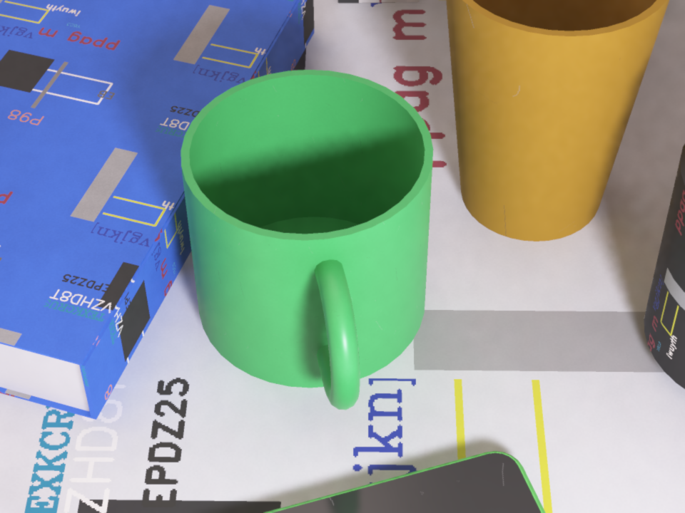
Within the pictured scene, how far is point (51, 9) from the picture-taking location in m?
0.64

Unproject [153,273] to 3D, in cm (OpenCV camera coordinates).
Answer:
(-7.2, 0.6, 54.1)

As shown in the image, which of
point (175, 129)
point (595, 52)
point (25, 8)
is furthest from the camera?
point (25, 8)

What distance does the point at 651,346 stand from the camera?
529 millimetres

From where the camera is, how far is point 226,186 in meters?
0.55

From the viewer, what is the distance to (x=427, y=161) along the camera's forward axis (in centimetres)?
49.6

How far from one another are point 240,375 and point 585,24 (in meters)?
0.20

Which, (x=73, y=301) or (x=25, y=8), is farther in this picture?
(x=25, y=8)

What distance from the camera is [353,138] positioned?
21.57 inches

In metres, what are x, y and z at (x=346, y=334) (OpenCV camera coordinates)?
(0.001, 0.025, 0.463)

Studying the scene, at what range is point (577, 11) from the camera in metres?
0.57

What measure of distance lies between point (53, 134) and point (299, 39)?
5.25 inches

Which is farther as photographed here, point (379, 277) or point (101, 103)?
point (101, 103)

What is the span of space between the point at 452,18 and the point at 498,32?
0.091 ft

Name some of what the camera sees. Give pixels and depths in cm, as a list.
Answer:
- mug (309, 184): 57.0 cm

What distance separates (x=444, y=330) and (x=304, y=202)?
81 mm

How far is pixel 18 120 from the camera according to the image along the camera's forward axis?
0.58m

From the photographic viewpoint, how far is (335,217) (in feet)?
1.91
